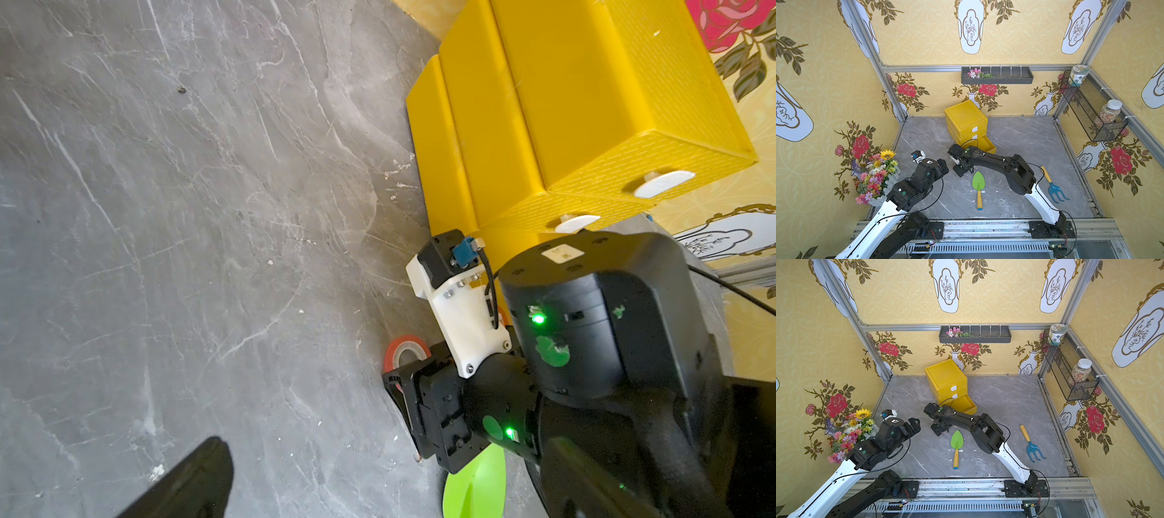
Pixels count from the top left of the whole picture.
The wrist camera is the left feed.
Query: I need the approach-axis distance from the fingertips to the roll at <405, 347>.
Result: 20.2 centimeters forward.
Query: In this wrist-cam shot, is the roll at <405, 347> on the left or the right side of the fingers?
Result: Right.
